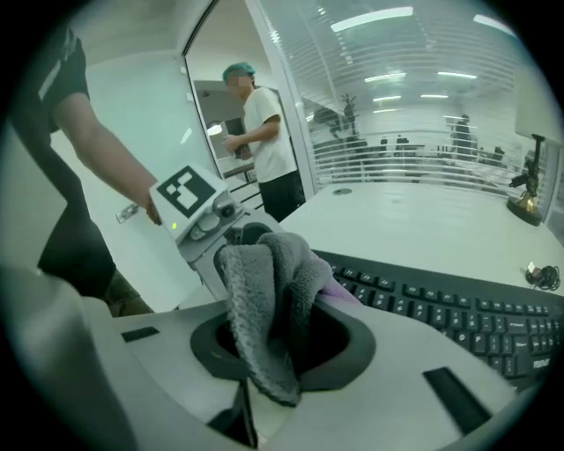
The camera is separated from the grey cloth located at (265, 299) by 7 cm.
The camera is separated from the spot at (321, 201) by 40 cm.
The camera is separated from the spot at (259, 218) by 20 cm.
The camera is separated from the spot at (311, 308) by 8 cm.
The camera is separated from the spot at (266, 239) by 9 cm.
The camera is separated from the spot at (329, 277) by 9 cm.
